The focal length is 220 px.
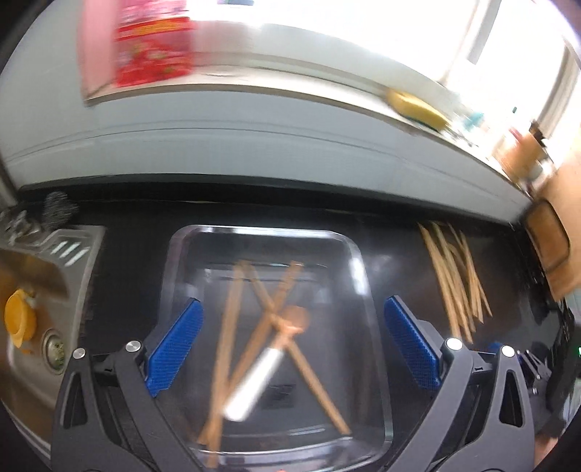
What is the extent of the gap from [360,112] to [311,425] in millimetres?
357

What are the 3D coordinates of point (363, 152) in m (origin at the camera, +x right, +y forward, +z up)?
(0.101, 0.281, 0.116)

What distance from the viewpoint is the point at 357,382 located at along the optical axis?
0.619ft

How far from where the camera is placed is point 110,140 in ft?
0.677

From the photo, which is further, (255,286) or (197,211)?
(197,211)

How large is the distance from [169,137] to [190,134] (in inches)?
1.20

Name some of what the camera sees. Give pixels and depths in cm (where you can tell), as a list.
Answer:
- wooden board [552, 254]
- steel sink [32, 272]
- yellow sponge [417, 105]: 23.2 cm
- red package [152, 47]
- white handle [254, 381]: 18.7 cm
- clear plastic tray [181, 254]

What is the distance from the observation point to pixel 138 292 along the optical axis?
0.213 metres

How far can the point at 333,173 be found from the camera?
1.022ft

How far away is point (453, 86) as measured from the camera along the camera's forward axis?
239 millimetres

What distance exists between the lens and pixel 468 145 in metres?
0.294

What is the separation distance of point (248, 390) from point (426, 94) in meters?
0.479

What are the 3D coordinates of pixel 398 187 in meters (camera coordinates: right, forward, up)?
(0.186, 0.342, 0.085)

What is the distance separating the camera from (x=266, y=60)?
0.229 m

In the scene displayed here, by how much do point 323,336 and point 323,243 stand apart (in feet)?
0.359

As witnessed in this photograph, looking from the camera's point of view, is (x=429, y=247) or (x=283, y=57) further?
(x=429, y=247)

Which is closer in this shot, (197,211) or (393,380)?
(393,380)

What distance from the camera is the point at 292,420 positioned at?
0.169 m
